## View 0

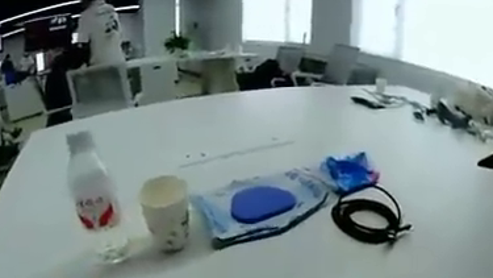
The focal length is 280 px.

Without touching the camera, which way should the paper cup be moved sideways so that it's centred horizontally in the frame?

Right.

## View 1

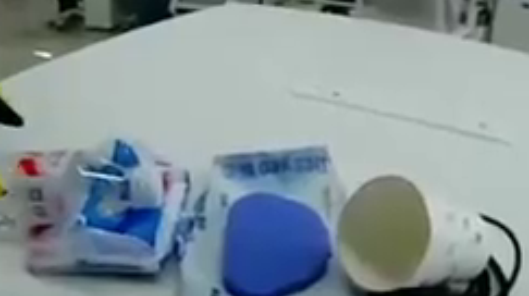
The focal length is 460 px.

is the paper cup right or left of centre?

Right.

